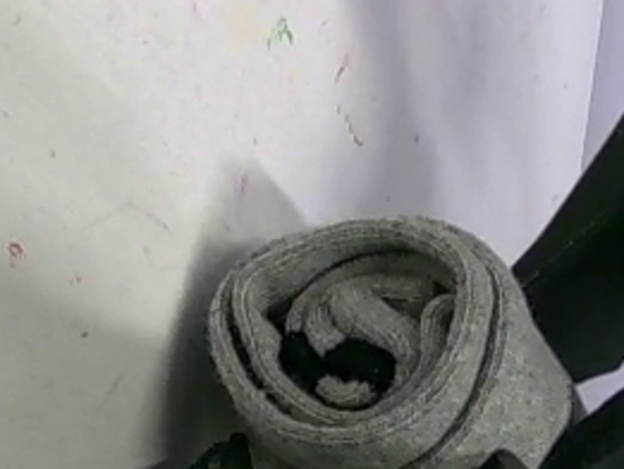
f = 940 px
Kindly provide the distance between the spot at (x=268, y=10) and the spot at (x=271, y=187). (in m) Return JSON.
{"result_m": 0.030}
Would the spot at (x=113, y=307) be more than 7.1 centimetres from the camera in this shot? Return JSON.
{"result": true}
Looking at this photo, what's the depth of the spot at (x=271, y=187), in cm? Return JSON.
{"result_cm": 17.2}
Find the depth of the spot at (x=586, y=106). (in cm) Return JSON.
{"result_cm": 68.5}
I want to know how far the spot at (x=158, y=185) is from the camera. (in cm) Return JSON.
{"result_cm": 13.6}
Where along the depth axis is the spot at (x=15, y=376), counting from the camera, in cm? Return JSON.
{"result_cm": 10.9}
